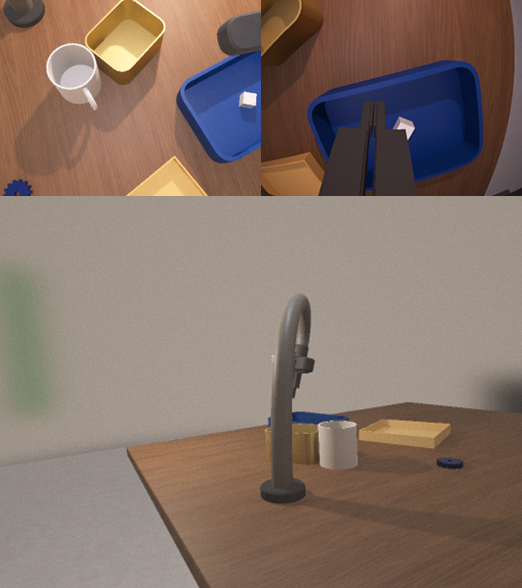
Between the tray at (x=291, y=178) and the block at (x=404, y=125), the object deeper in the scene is the tray.
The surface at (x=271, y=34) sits 22 centimetres from the camera.
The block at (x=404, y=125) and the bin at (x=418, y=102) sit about 5 centimetres from each other.
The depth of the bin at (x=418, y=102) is 26 centimetres.
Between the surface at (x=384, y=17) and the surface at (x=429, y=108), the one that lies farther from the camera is the surface at (x=429, y=108).
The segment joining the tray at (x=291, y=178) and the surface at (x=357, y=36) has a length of 37 centimetres.
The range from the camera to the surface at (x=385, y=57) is 25 centimetres.
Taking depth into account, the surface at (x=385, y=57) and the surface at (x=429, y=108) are 11 centimetres apart.
